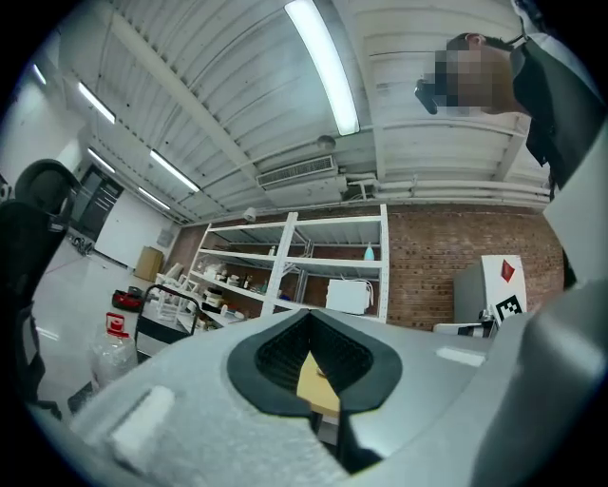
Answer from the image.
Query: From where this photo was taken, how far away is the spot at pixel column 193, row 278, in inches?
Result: Around 114.3 in.
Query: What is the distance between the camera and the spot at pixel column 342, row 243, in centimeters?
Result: Close to 181.2 cm.
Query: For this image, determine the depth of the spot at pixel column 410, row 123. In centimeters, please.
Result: 100.9 cm.
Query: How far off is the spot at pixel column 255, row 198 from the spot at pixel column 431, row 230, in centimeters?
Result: Somewhere around 315.8 cm.
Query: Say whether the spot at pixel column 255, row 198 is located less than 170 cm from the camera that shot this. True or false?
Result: False
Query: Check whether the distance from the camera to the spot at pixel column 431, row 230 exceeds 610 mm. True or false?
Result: True
